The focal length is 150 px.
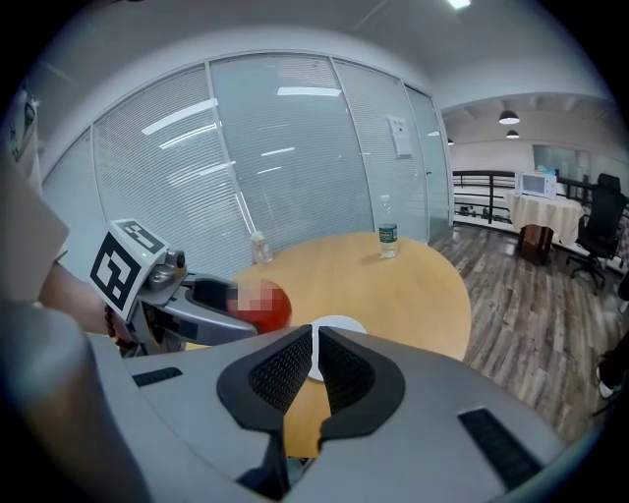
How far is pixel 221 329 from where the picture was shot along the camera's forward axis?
113 mm

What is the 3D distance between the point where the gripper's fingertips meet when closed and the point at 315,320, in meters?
0.26

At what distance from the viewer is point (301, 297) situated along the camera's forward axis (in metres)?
0.46

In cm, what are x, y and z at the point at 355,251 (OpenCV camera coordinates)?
(18.1, -0.6, 66.7)

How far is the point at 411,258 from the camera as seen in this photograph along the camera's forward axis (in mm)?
483

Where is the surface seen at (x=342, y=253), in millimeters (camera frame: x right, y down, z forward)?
(122, 7, 674)

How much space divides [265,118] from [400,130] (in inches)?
57.17

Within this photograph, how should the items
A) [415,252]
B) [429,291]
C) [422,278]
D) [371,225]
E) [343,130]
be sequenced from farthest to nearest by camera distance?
[371,225], [343,130], [415,252], [422,278], [429,291]

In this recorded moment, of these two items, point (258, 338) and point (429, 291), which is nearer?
point (258, 338)

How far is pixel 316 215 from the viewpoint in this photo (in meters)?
1.15

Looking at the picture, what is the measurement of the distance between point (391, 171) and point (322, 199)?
88.3cm

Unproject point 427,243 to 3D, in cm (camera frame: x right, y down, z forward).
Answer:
(170.8, -14.3, 197.1)

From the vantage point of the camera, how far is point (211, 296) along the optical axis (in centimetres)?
18.2

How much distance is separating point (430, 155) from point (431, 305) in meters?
2.42

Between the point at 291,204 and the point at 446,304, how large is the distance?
1.03 metres

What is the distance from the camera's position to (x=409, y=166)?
4.722ft

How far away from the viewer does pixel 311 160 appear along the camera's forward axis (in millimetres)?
1016

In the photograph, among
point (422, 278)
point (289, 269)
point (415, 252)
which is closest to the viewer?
point (422, 278)

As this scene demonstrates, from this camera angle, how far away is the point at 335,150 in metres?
1.07

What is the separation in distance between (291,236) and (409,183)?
152.3 cm

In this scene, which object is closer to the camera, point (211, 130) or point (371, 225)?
point (211, 130)

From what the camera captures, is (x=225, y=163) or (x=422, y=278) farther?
(x=225, y=163)

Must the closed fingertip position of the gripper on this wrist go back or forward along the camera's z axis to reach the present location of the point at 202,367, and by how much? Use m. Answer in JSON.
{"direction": "back", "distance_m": 0.065}

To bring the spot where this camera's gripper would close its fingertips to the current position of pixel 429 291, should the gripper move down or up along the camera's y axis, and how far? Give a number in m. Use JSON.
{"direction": "down", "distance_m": 0.049}

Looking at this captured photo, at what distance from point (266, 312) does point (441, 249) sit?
97.39 inches

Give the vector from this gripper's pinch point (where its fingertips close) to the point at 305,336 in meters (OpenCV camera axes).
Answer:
(-0.001, 0.007, -0.009)

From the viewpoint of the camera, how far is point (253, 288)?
16.5cm
